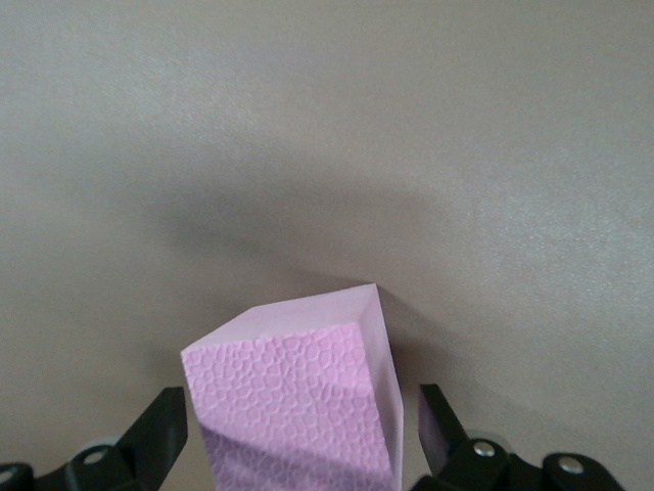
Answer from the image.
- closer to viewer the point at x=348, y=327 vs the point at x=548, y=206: the point at x=348, y=327
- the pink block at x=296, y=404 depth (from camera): 118 mm
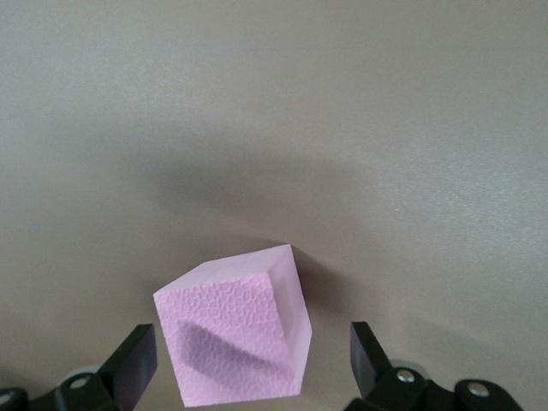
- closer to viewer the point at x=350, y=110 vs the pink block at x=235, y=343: the pink block at x=235, y=343
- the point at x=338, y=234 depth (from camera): 201 mm
